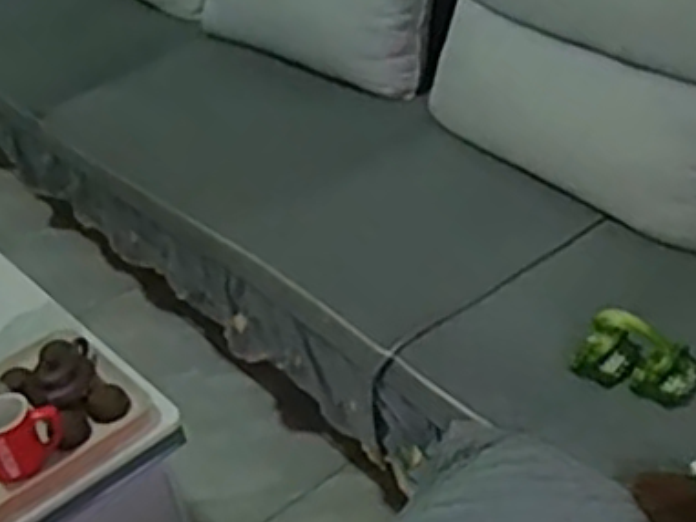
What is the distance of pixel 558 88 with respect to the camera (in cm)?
196.7

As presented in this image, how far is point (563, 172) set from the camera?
1936mm

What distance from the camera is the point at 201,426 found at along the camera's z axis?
219.0 cm

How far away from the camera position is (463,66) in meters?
2.13

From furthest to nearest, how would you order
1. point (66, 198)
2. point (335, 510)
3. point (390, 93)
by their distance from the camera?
point (66, 198), point (390, 93), point (335, 510)

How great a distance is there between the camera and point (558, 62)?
1.98 m

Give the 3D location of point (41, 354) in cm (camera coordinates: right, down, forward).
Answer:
(-44.9, 13.8, 150.4)

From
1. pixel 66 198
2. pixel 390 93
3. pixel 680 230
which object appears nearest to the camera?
pixel 680 230

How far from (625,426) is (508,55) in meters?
0.89

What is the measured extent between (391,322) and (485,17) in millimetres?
649

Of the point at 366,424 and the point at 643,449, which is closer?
the point at 643,449

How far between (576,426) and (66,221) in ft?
5.61

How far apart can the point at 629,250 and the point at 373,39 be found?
0.81 m

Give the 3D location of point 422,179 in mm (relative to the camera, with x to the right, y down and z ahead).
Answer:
(154, -167, 2124)

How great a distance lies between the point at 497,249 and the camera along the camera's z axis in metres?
2.11

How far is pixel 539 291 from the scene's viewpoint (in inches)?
66.70

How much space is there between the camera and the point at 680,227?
5.641 feet

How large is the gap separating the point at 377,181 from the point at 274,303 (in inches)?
17.08

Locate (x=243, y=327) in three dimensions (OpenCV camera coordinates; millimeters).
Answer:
(-195, 125, 1926)

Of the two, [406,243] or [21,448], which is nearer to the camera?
[21,448]

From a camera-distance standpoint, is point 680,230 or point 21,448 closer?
point 21,448

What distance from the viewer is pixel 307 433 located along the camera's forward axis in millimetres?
2137

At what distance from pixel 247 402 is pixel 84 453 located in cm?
80.7
